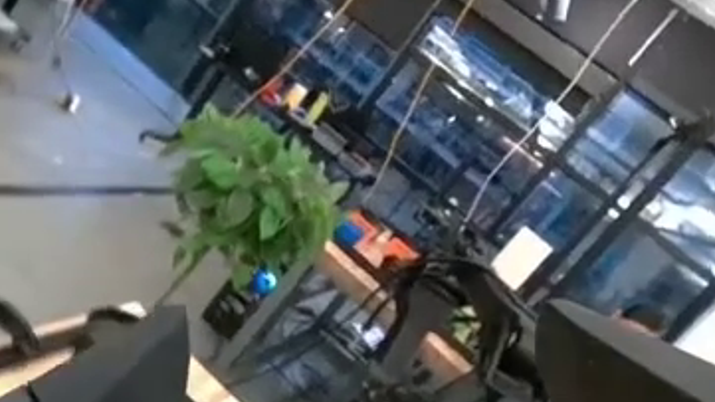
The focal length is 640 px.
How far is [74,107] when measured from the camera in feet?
14.14

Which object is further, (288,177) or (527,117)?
(527,117)

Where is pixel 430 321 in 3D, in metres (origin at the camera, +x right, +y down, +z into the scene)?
(0.091, 0.154, 0.822)

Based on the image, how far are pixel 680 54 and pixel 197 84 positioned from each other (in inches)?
137.81

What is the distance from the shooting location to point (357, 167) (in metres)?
4.76

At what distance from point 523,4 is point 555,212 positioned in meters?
1.48

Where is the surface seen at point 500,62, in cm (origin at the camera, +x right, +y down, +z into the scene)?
(99.7, -97.9, 467.6)

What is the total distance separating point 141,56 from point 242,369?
333.6 centimetres

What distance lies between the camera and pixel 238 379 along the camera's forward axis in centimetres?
258.0

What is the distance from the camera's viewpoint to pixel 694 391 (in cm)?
7.5

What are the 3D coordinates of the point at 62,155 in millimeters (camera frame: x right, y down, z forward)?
(-1704, -263, 3573)

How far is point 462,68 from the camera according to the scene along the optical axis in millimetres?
4699

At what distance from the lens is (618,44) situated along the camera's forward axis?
464.6 cm

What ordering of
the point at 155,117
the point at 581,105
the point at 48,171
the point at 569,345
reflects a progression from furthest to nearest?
the point at 155,117
the point at 581,105
the point at 48,171
the point at 569,345

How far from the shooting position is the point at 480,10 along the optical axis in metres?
4.70

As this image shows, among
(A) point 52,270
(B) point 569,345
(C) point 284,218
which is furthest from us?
(A) point 52,270

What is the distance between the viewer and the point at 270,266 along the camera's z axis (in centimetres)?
70.4

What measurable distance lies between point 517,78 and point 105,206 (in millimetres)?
2931

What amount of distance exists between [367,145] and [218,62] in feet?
4.29

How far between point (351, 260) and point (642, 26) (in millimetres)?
3366

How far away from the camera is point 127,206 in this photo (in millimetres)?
3588

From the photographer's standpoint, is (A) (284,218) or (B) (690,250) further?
(B) (690,250)

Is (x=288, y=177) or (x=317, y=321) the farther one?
(x=317, y=321)
